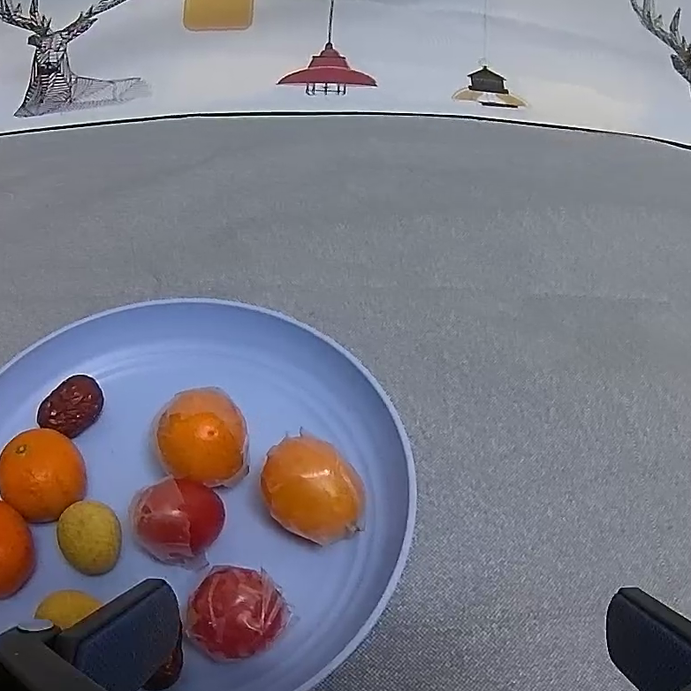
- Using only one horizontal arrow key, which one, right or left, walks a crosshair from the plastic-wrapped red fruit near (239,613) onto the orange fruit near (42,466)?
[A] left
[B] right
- [A]
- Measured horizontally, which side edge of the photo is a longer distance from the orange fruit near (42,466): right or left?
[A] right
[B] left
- [A]
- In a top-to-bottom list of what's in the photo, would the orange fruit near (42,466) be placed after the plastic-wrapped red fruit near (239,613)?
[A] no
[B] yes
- [A]
